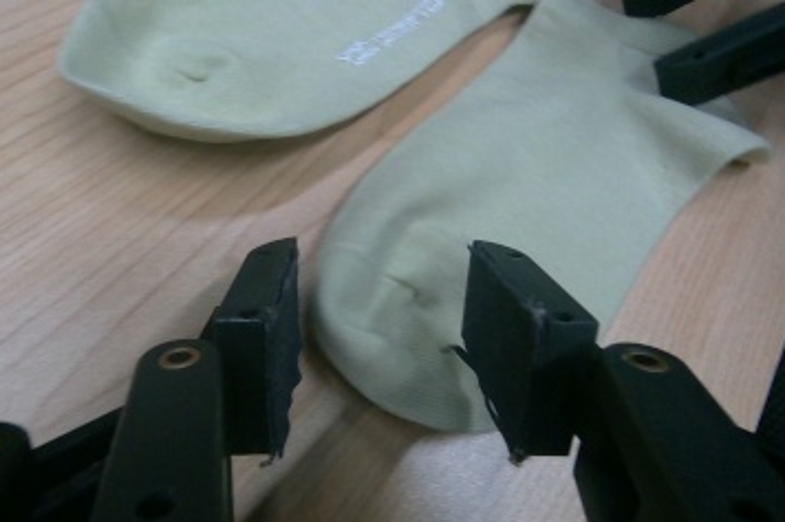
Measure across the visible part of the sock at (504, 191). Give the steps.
True span ≈ 7.5 cm
Endpoints: (430, 118), (619, 306)
Apparent span = √((619 − 430)² + (306 − 118)²) = 267 px
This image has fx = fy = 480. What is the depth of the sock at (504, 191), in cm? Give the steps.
Distance = focal length × true span / apparent span = 480 × 7.5 / 267 = 13.5 cm
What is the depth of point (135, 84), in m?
0.128
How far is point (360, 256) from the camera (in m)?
0.117
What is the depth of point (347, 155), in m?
0.133
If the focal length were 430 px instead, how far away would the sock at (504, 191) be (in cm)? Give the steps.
Distance = focal length × true span / apparent span = 430 × 7.5 / 267 = 12.1 cm
